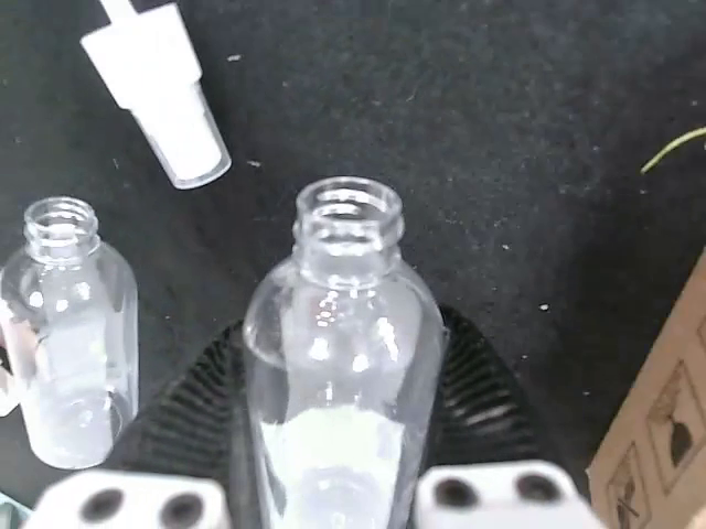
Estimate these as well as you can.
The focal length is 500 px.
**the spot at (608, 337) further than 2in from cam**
yes

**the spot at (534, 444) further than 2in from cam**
yes

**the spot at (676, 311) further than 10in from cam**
no

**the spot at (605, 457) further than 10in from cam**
no

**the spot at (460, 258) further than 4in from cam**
yes

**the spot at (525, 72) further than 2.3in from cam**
yes

